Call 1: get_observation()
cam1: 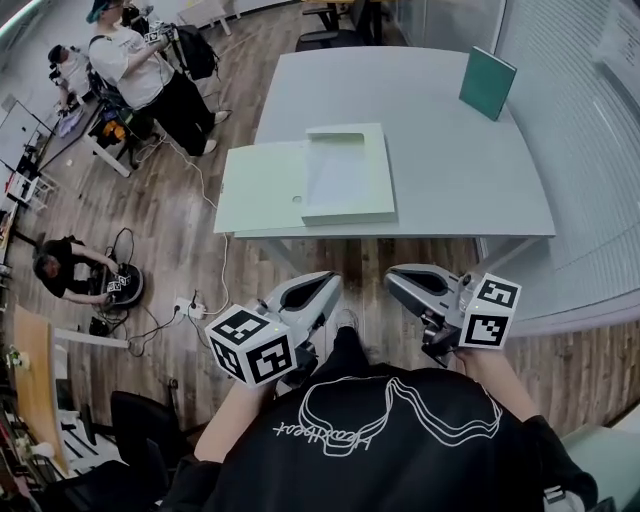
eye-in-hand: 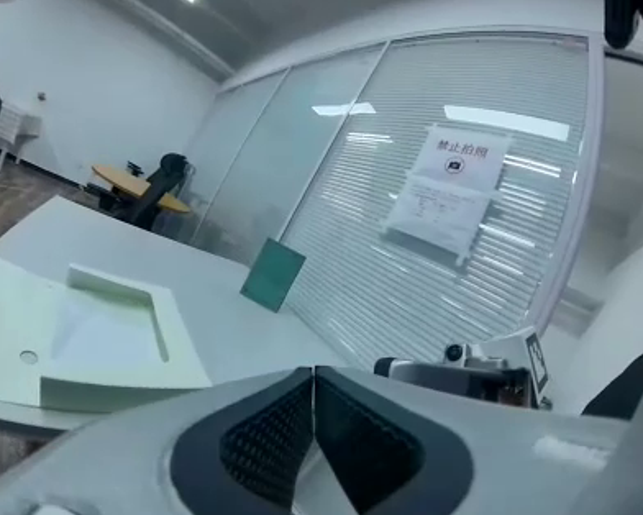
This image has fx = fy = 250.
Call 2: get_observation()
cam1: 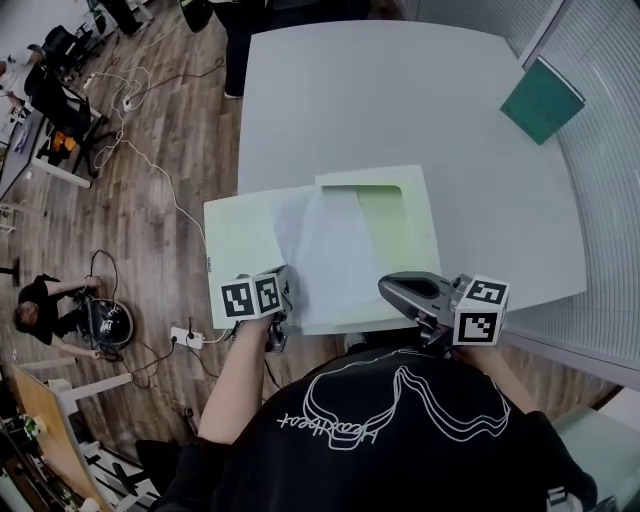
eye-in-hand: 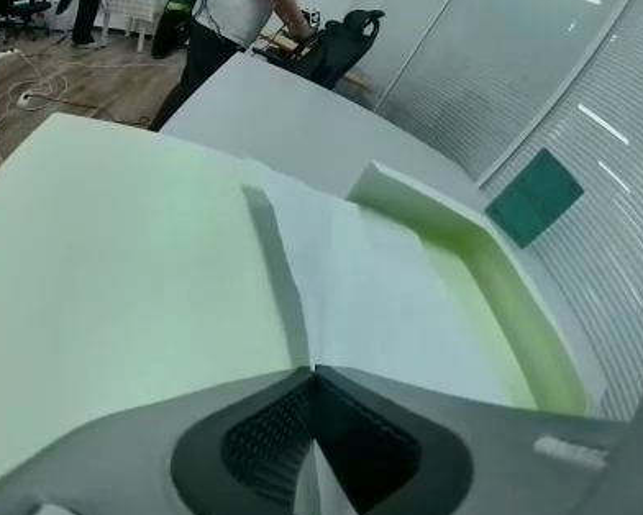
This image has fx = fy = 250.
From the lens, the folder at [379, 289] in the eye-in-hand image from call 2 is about 0.20 m away.
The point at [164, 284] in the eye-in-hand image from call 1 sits 0.70 m from the camera.
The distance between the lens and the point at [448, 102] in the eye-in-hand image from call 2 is 1.15 m.
